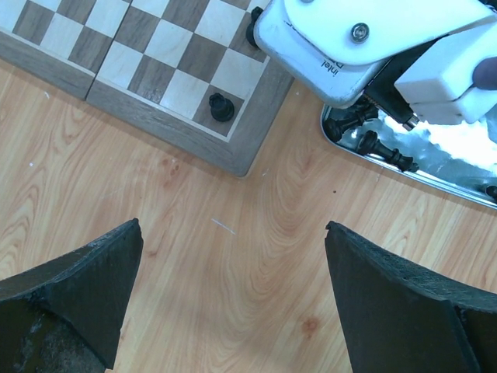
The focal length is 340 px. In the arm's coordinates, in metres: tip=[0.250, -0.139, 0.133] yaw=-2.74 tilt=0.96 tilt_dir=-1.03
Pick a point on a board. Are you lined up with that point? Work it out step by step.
Board: at (142, 56)
Going straight down, the gripper lands at: (263, 220)
Error right in the picture: about -0.092 m
Error up in the picture: about 0.127 m
Picture right, in the arm's axes = (cos(yaw), sin(yaw)) = (cos(-2.74), sin(-2.74)) = (-0.920, -0.391)
Picture up, in the arm's axes = (-sin(yaw), cos(yaw)) = (0.391, -0.920)
Move = error right * picture right + error up * picture up = -0.092 * (-0.920, -0.391) + 0.127 * (0.391, -0.920) = (0.134, -0.081) m
New position = tip + move = (0.250, -0.139) + (0.134, -0.081) = (0.384, -0.220) m
Length of the move = sqrt(0.134^2 + (-0.081)^2) = 0.157 m
Lined up (within 0.02 m)? 0.157 >= 0.02, so no
